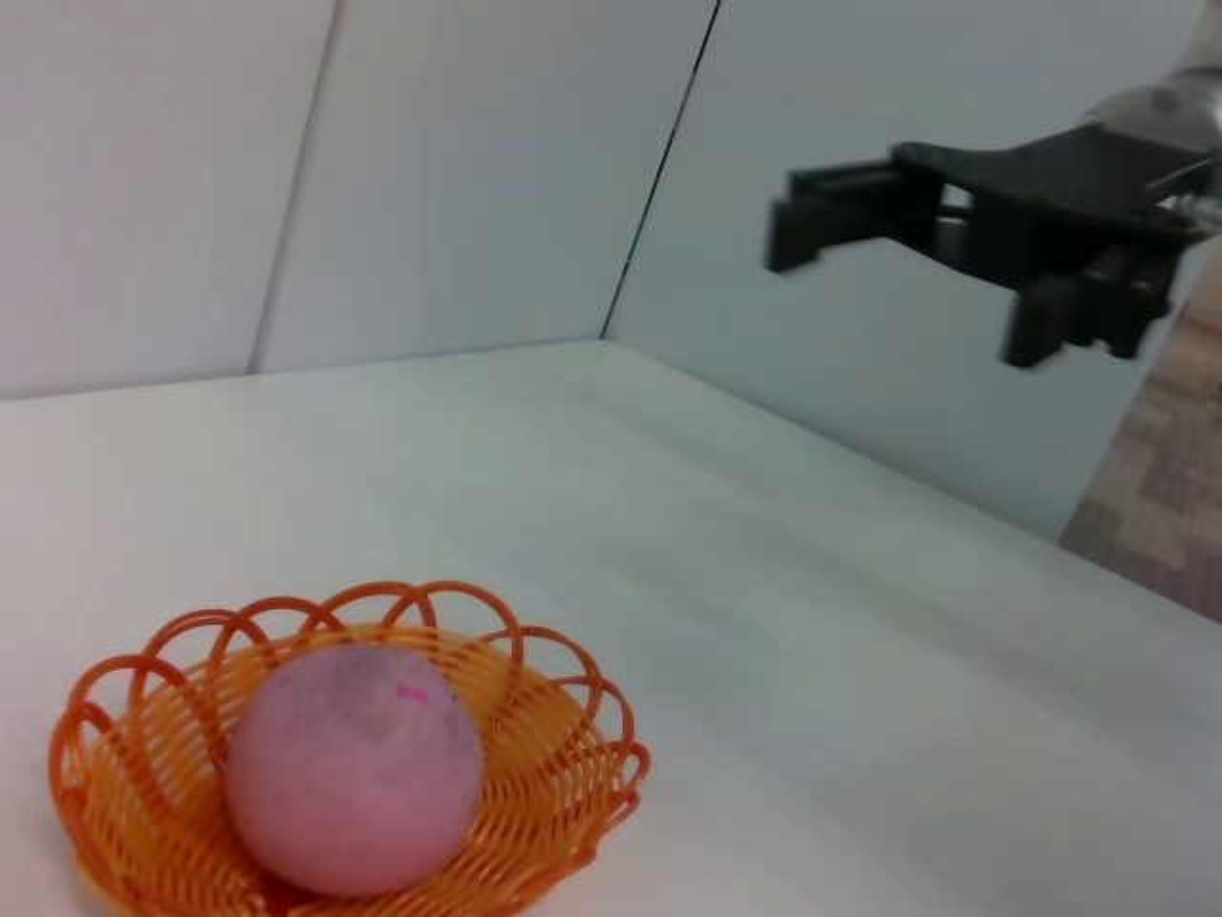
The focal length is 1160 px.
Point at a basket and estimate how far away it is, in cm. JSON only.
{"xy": [138, 791], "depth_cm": 29.2}
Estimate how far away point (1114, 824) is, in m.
0.463
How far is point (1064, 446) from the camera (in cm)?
81.1
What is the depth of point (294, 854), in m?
0.275
